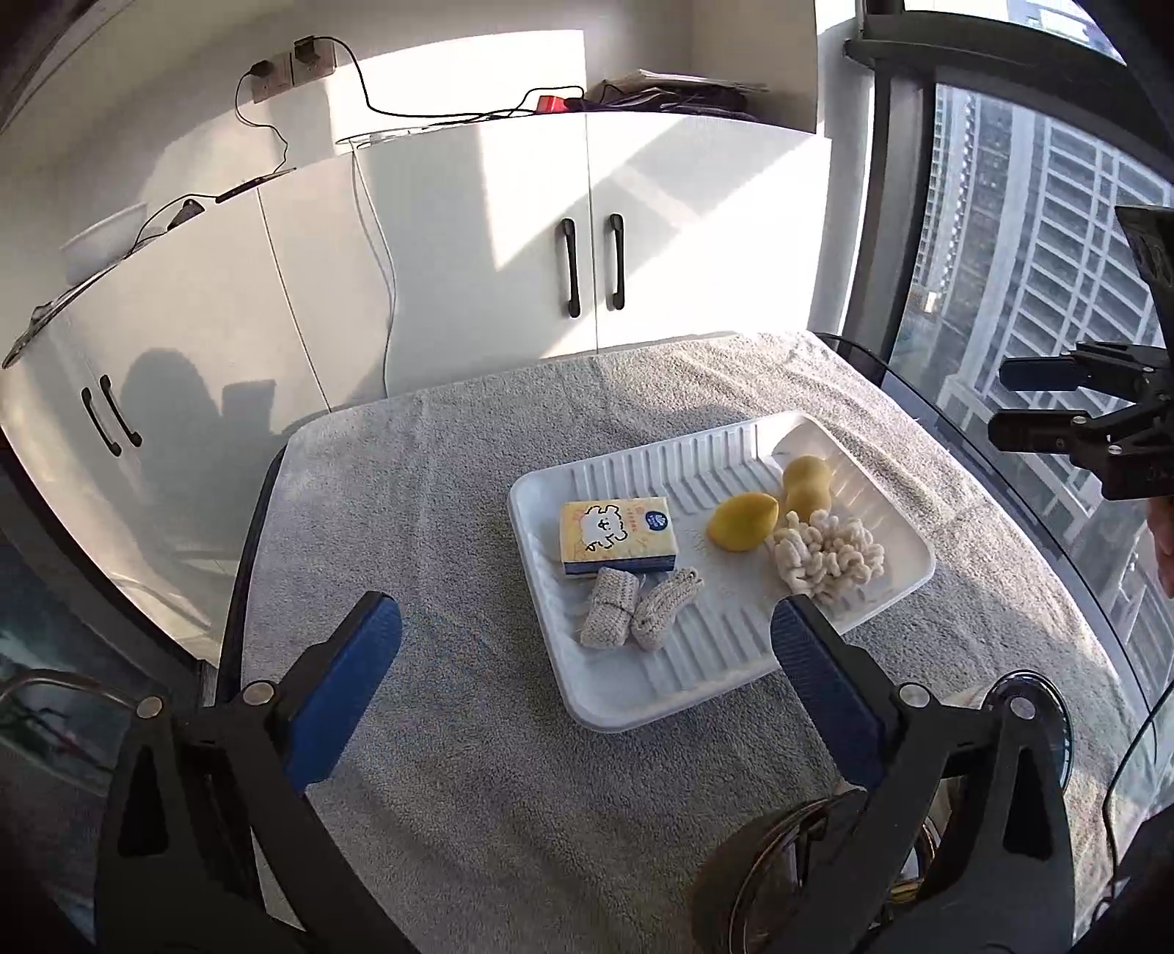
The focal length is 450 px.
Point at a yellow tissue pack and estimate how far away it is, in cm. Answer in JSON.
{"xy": [621, 534], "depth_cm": 29.4}
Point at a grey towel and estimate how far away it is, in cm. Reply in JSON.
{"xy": [499, 826], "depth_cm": 18.3}
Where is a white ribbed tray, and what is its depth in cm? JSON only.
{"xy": [719, 641], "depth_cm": 26.1}
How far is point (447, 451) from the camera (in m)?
0.41
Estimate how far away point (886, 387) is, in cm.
49.2
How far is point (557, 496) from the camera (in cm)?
34.1
